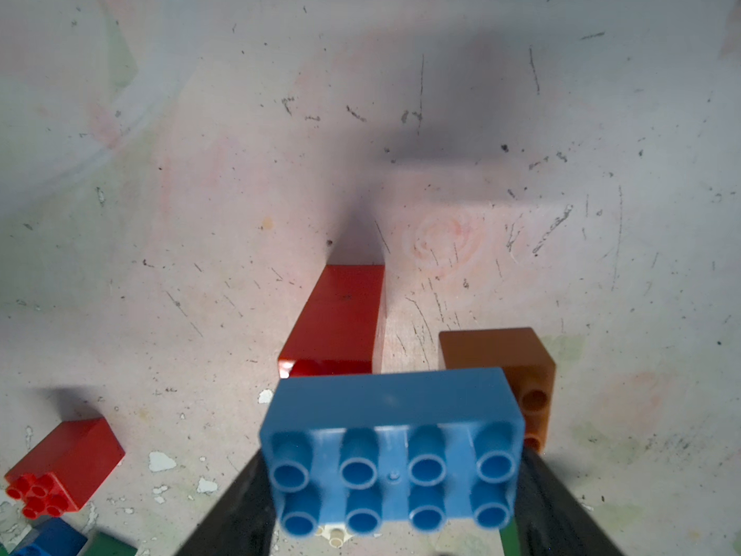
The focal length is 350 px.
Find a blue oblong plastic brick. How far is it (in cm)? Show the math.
Location: (421, 435)
Edge pixels: (264, 458), (521, 447)
Apparent size = sqrt((521 - 264)^2 + (458 - 447)^2) = 257 px
Actual size: about 5.9 cm
Distance from the camera = focal length * actual size / apparent size = 350 * 5.9 / 257 = 8.0 cm
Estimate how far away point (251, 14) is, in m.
0.154
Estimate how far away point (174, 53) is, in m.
0.161
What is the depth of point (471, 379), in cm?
9.1
